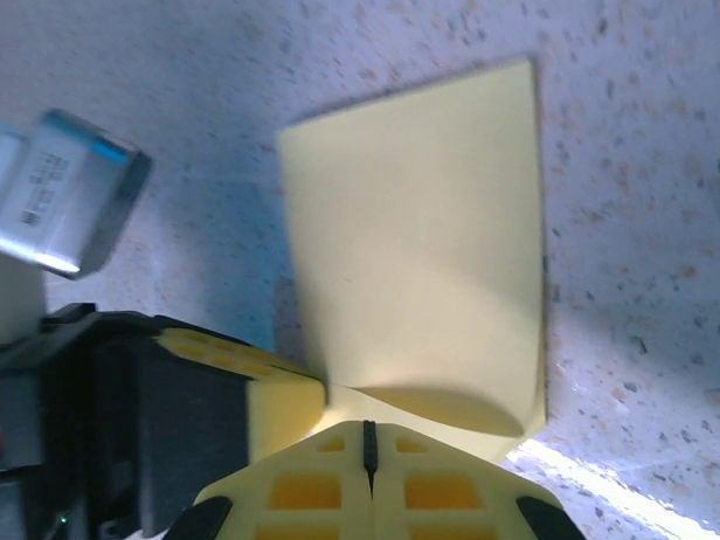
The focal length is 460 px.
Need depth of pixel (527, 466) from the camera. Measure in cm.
12.7 centimeters

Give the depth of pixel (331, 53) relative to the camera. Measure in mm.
160 millimeters

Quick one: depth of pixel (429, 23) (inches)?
5.3 inches

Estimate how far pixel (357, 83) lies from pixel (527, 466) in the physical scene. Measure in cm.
13.0 centimeters

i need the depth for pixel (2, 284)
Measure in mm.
133 millimeters

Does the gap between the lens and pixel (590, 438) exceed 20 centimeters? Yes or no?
No

